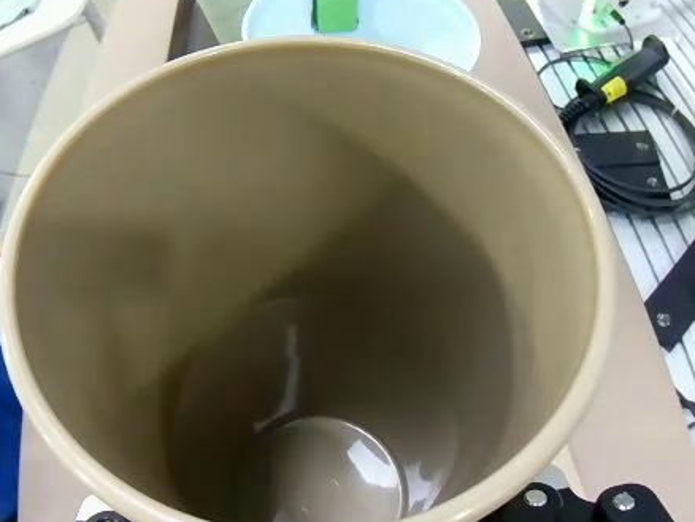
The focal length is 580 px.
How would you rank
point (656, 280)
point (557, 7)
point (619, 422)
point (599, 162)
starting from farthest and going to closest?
point (557, 7) > point (599, 162) > point (656, 280) > point (619, 422)

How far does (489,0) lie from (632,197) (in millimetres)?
323

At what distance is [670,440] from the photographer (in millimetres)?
391

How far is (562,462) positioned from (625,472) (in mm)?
53

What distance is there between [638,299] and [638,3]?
2.048 ft

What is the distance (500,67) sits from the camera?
2.073 ft

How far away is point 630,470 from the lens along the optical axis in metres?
0.387

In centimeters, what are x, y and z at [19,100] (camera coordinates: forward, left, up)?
(237.0, 156.7, 75.0)

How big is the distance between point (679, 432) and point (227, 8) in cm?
59.8

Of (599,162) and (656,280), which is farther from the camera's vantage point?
(599,162)

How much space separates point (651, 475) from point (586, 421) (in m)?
0.070

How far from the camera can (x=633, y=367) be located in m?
0.429

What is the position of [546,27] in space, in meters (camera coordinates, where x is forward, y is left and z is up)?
(0.866, -0.330, 0.388)

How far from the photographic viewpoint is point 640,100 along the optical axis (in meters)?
0.753

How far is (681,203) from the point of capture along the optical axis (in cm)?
64.3

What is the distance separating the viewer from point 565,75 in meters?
0.804

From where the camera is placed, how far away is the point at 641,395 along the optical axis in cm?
41.5

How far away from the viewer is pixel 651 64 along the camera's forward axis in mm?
736

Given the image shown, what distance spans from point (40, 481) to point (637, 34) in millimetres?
1021

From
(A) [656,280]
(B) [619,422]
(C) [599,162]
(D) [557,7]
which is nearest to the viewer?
(B) [619,422]

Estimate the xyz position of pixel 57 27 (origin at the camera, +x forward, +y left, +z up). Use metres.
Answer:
(0.955, 0.564, 0.445)

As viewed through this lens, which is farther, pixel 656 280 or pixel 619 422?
pixel 656 280
